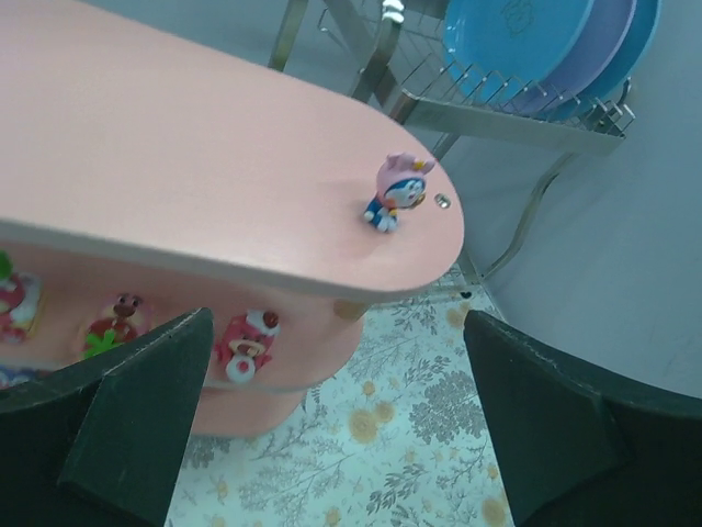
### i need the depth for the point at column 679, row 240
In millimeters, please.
601

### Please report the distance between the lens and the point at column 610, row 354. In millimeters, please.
699

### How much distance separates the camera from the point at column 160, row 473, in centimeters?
10.9

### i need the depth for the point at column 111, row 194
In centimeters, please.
20.6

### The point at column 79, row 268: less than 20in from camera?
Yep

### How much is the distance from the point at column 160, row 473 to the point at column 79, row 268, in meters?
0.297

